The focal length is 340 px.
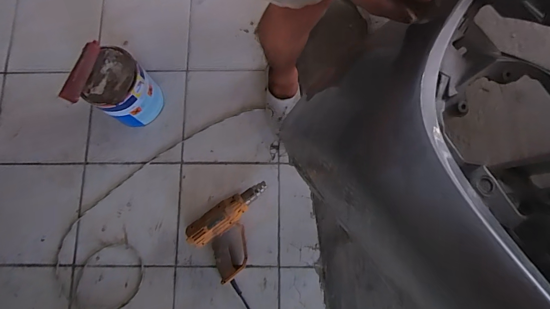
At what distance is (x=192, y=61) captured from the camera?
1143 mm

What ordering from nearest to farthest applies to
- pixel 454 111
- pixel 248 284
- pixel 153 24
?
1. pixel 454 111
2. pixel 248 284
3. pixel 153 24

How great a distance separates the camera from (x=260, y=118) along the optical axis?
1.09m

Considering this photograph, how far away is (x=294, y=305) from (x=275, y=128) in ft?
1.70

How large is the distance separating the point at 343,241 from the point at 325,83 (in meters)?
0.50

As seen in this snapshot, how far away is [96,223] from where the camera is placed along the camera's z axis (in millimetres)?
1043

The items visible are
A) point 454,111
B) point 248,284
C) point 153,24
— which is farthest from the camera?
point 153,24

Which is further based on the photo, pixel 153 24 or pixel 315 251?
pixel 153 24

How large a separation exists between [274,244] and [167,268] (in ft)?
1.06

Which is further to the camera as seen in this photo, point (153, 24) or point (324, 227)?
point (153, 24)

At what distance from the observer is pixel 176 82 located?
1.12 meters

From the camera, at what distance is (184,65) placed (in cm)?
113.5

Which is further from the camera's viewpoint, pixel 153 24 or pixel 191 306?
pixel 153 24

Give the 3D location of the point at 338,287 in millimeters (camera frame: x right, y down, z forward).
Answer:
(182, 384, 997)

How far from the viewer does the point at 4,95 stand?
1.16 metres

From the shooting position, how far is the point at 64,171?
3.593ft

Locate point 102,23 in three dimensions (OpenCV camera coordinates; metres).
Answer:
(-0.585, -0.445, 1.173)

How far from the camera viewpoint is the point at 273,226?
102.8 cm

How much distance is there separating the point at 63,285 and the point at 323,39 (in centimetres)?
110.0

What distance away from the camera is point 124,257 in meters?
1.03

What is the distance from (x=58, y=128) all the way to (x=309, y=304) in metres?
0.97

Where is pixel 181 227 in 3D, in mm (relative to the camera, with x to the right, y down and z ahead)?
(-283, 220, 1039)

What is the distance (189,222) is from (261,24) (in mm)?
620
